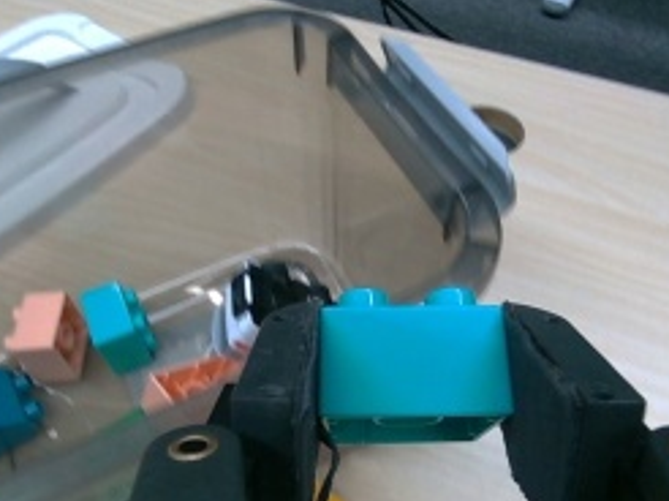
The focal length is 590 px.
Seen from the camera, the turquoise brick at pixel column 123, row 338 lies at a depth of twenty-seven centimetres.
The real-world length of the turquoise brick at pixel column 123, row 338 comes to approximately four centimetres.
